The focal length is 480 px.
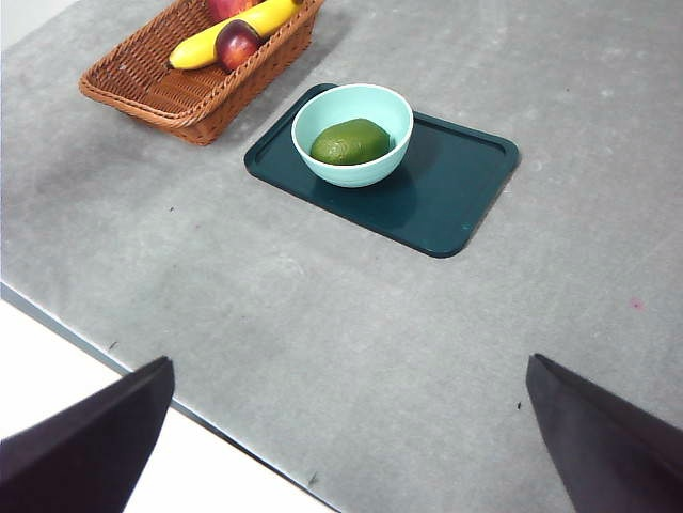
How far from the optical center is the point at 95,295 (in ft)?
1.531

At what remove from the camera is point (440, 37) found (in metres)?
0.634

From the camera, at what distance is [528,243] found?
441 millimetres

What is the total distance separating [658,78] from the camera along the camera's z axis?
540 mm

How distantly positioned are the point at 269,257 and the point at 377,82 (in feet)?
0.911

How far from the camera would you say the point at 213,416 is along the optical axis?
386 millimetres

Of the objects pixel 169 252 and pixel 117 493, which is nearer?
pixel 117 493

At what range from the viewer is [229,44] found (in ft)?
1.886

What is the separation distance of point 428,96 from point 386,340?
1.035 feet

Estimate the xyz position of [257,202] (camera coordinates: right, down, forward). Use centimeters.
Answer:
(-9.8, -5.6, 51.0)

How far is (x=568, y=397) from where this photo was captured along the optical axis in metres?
0.101

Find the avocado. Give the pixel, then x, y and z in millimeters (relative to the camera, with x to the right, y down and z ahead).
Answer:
(350, 142), at (0, -110, 468)

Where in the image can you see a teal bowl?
(321, 108)

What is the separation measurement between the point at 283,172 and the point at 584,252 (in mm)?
311

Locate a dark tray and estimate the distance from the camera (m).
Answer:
(459,175), 0.493 m

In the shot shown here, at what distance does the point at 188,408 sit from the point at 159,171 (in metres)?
0.288

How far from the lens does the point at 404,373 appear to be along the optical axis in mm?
386

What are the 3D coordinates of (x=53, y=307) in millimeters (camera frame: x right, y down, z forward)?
(-285, 50, 465)

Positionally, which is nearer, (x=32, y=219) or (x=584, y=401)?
(x=584, y=401)

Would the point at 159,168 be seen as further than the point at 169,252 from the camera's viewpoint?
Yes
